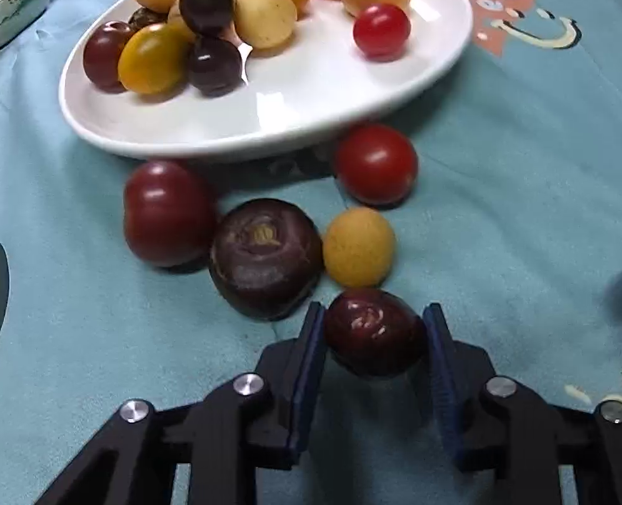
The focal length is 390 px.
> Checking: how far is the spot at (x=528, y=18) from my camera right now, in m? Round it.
0.21 meters
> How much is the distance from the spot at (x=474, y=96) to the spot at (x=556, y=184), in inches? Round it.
3 inches
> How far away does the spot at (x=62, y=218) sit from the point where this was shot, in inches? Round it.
7 inches
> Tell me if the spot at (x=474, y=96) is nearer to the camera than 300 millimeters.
Yes
